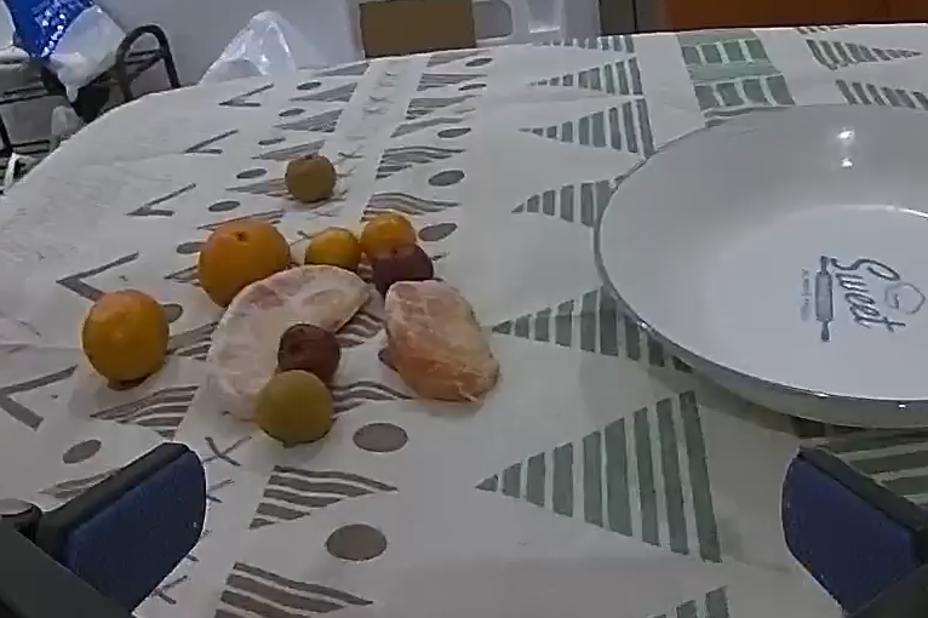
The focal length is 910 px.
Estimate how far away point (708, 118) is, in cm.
47.9
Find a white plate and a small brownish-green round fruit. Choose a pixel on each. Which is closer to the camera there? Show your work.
White plate: pixel (849, 264), depth ≈ 34.0 cm
Small brownish-green round fruit: pixel (297, 407), depth ≈ 30.5 cm
Compare the depths: 30.5 < 34.0
Closer: small brownish-green round fruit
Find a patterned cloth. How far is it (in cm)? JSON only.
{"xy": [567, 538], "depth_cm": 25.5}
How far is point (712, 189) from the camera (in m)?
0.375
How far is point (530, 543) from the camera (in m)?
0.254
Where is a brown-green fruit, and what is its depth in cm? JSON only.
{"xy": [311, 347], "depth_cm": 32.9}
